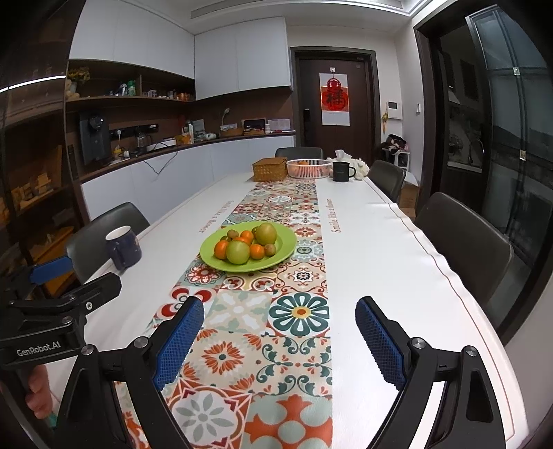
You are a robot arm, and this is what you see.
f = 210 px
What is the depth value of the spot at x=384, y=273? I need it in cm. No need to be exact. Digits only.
38
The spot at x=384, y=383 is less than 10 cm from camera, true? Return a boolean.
false
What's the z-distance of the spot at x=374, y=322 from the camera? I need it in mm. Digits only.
88
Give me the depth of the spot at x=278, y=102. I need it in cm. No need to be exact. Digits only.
200
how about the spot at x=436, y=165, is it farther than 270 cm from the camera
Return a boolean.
false
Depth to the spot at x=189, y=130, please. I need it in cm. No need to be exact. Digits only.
170
